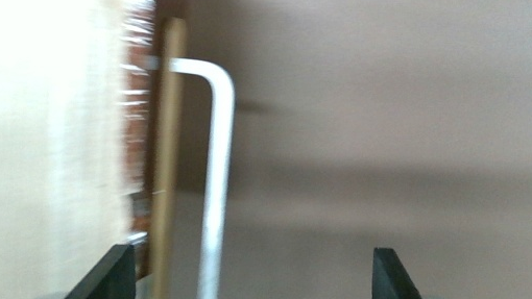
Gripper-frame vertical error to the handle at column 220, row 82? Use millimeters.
It's 69 mm up in the gripper's frame.
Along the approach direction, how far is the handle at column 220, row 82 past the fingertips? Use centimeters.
5.6 cm along the approach axis.
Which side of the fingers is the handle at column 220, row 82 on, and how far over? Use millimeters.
Roughly 22 mm left for the handle at column 220, row 82.
